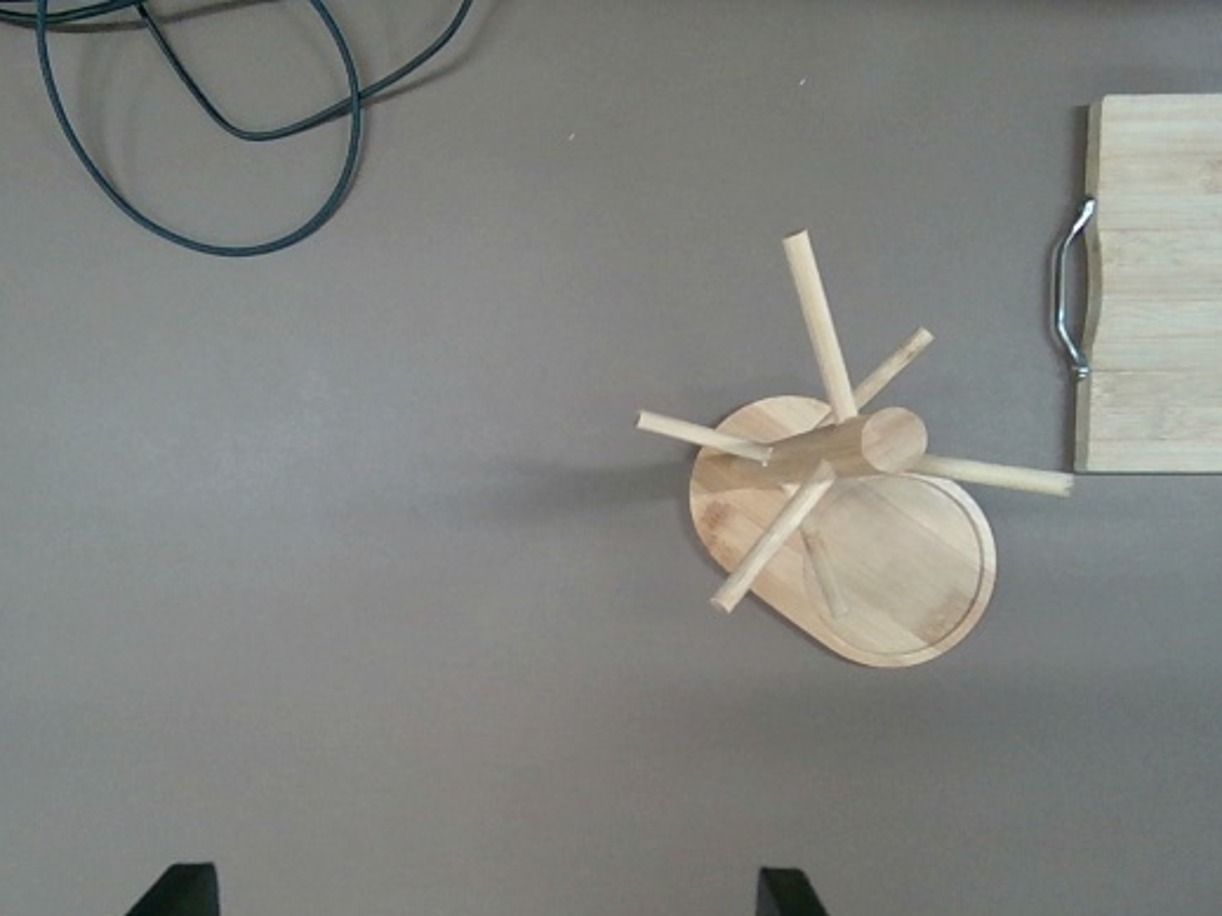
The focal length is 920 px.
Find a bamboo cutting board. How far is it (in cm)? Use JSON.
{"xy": [1183, 394], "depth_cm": 58.9}
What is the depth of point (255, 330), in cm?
62.6
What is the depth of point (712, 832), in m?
0.638
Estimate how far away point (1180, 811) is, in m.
0.624
